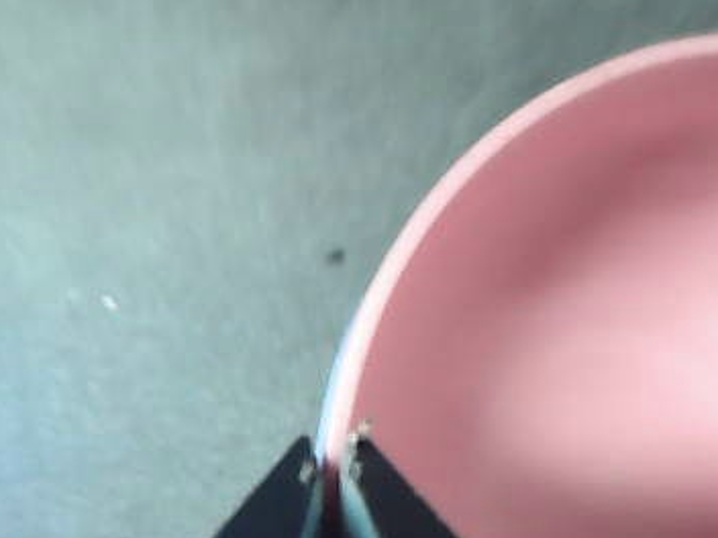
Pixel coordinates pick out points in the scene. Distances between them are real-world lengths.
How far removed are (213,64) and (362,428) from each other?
146mm

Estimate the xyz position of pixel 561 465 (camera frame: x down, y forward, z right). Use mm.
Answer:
(37, 172, 38)

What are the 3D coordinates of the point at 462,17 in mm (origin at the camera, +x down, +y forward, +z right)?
(-68, 249, 28)

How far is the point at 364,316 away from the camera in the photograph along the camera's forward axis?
0.430 ft

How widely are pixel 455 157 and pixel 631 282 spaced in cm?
8.0

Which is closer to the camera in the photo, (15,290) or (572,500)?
(572,500)

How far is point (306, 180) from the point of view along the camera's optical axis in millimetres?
242

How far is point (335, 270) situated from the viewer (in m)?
0.239

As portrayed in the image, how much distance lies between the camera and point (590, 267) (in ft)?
0.566

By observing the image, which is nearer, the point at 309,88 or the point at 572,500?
the point at 572,500

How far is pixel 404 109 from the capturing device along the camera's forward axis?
245mm

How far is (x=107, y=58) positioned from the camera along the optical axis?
0.248 metres

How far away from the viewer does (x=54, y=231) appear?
9.47 inches

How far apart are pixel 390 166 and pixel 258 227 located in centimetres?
3.8

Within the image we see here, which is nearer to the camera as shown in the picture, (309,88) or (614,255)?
(614,255)

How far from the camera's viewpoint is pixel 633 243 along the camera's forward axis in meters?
0.172

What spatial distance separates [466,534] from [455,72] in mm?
132

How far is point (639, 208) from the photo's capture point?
169 millimetres

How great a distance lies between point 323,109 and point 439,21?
0.039 m

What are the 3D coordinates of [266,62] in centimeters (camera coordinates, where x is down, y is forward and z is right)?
(-5.6, 24.8, -2.5)
